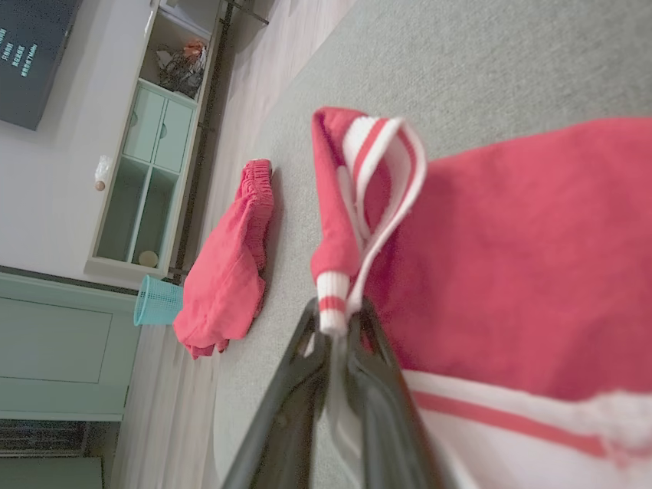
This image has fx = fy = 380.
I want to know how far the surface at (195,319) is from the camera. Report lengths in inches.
approximately 15.0 inches
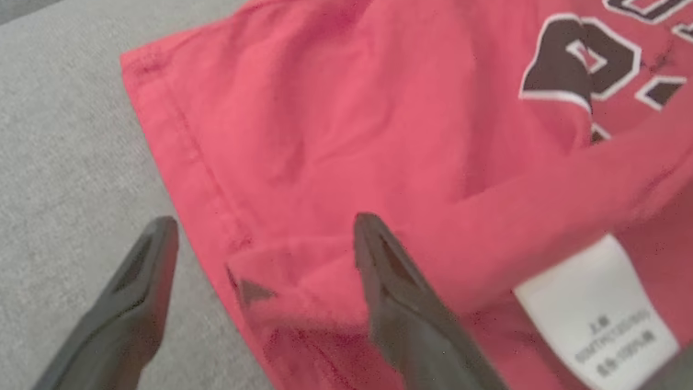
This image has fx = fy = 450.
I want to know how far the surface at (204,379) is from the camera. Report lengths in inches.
approximately 4.7 inches
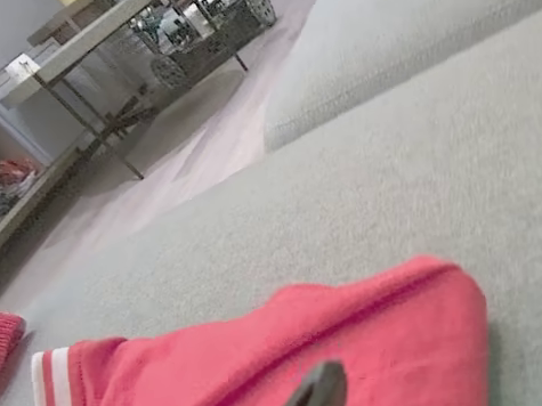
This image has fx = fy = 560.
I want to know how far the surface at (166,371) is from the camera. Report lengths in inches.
approximately 9.3 inches
